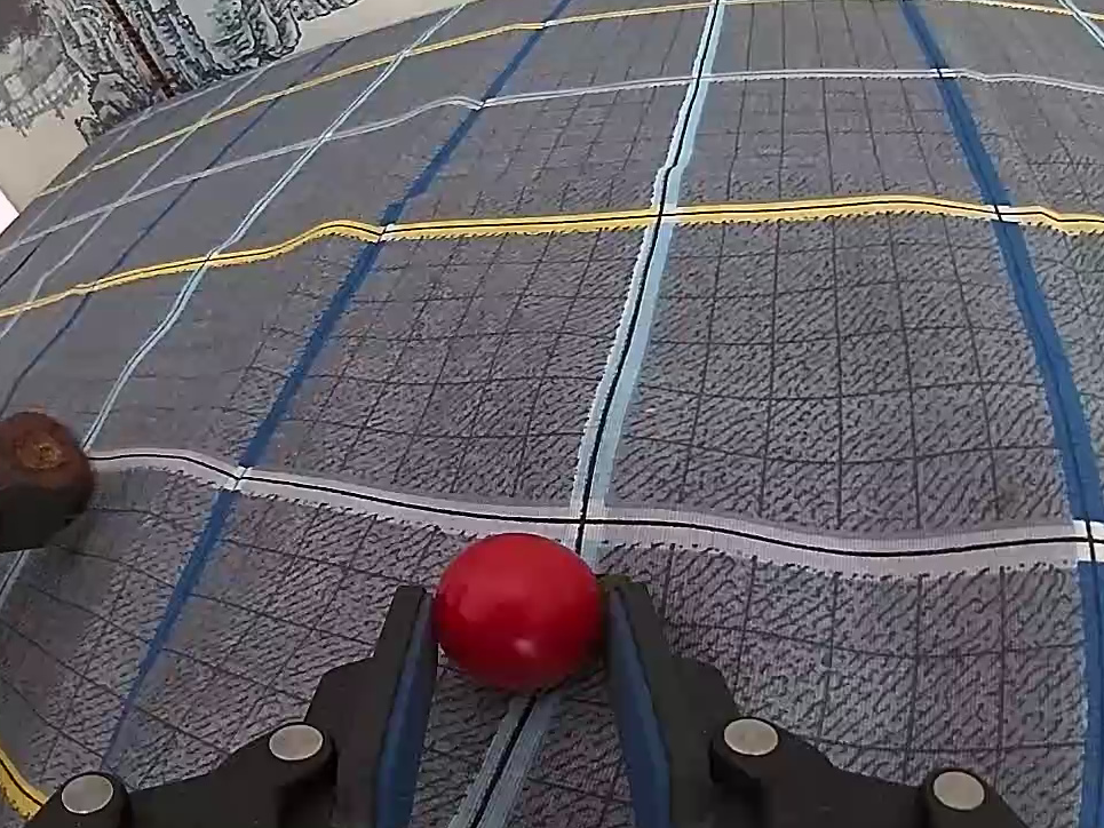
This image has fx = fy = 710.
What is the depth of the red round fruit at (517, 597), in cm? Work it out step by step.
Physical size ≈ 2.7 cm
Endpoints: (517, 533), (517, 693)
Size in pixels = 693 - 533 = 160 px
Depth = focal length * physical size / size in pixels = 710 * 2.7 / 160 = 12.0 cm
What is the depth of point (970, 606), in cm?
10.6
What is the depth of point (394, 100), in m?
0.36
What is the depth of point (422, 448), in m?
0.17
